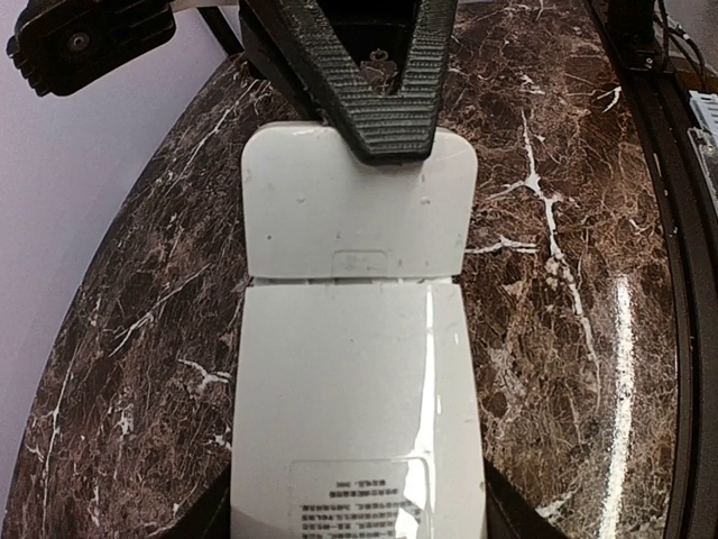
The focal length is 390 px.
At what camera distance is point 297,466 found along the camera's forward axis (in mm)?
71

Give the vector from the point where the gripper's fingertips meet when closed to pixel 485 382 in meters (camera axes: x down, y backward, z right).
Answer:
(0.020, -0.145, 0.087)

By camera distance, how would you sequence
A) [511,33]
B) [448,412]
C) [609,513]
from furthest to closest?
1. [511,33]
2. [609,513]
3. [448,412]

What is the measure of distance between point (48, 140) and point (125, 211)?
0.578 feet

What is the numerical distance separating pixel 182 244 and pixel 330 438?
41.0 cm

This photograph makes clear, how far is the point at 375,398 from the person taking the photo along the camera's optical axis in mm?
78

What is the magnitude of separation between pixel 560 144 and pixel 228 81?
588mm

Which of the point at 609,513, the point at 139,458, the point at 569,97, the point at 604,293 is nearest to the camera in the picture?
the point at 609,513

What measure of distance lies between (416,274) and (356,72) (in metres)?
0.049

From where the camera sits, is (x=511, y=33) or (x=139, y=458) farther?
(x=511, y=33)

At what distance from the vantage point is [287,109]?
1.627 ft

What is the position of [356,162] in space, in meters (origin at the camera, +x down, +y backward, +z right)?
(-0.024, -0.084, 0.001)

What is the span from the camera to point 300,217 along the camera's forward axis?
87 mm

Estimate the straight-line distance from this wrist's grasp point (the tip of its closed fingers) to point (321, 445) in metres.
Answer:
0.028

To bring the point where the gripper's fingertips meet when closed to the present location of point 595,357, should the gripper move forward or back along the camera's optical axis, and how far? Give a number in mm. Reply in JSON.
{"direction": "forward", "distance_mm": 123}

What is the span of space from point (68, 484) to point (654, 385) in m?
0.562

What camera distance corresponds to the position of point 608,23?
1.151 ft

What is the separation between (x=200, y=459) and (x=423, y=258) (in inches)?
11.27

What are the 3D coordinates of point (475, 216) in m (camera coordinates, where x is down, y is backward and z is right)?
(-0.045, -0.304, 0.103)

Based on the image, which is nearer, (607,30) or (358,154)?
(358,154)

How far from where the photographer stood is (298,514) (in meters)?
0.067

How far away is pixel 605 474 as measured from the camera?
0.177m

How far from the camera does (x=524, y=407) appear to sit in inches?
8.62

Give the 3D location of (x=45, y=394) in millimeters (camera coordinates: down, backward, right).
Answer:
(172, -400, -424)

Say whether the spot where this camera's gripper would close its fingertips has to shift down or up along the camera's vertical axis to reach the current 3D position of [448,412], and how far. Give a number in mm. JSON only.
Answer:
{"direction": "up", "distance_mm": 24}

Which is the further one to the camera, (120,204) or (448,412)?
(120,204)

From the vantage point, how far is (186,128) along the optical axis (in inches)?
23.56
